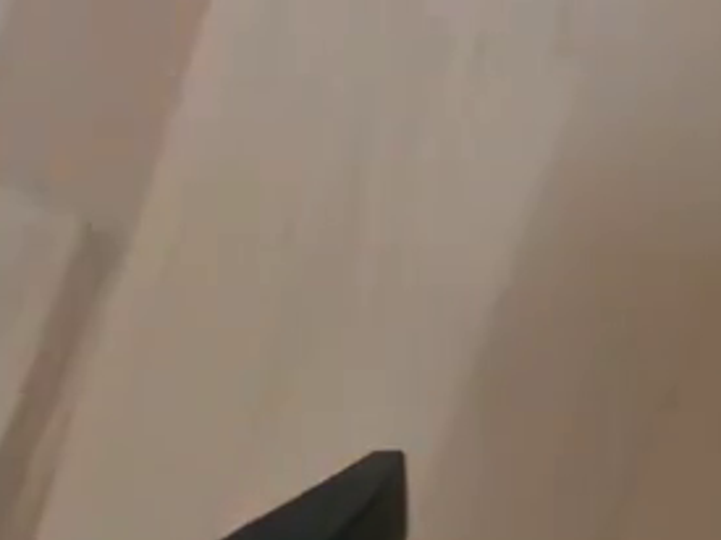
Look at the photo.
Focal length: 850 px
**Estimate the camera's range to the point at <591, 410>.
A) 2.8 inches
B) 4.7 inches
C) 7.8 inches**
C

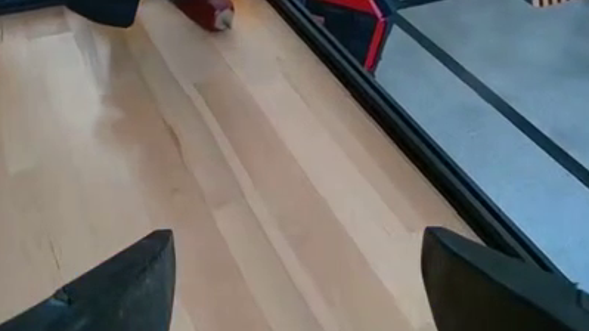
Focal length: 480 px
**Estimate the camera's range to the point at <585, 192>.
A) 66.4 inches
B) 32.9 inches
C) 16.3 inches
D) 8.0 inches**
A

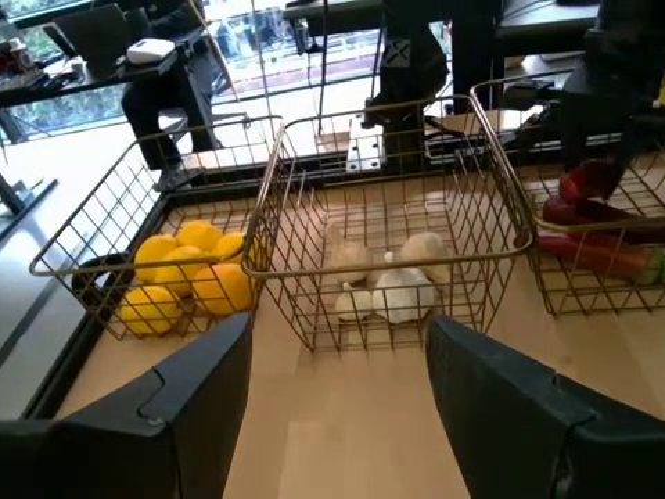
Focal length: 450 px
**Estimate the camera's range to the point at <99, 264>.
A) 21.0 inches
B) 10.0 inches**
A

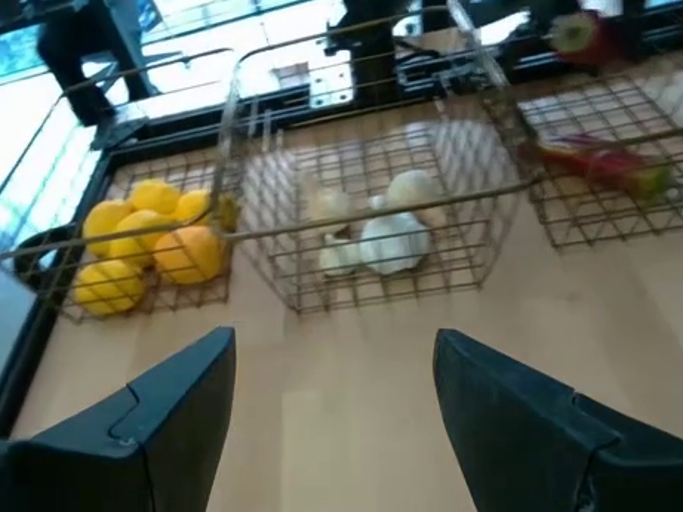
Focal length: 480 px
**Estimate the camera's range to the point at <225, 295>.
A) 11.6 inches
B) 17.1 inches
C) 25.2 inches**
B

